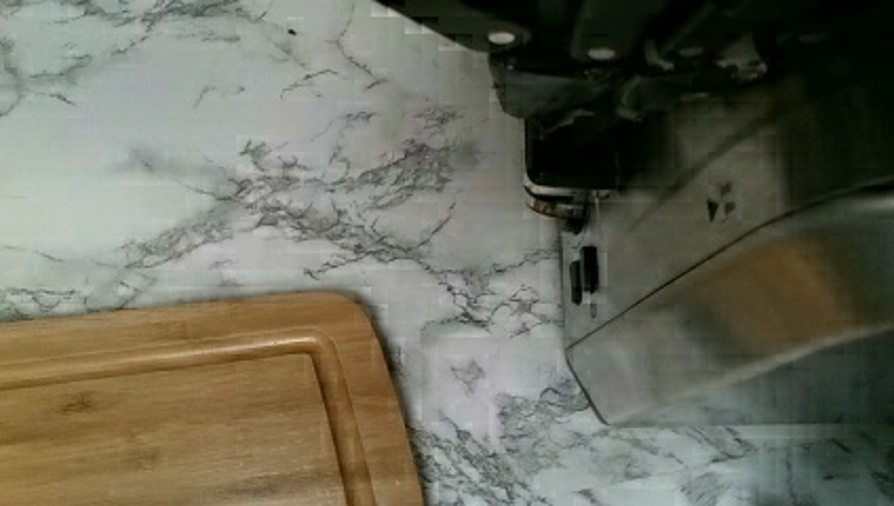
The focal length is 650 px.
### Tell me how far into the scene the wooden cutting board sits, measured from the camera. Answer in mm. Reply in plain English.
The scene depth at the wooden cutting board is 236 millimeters.

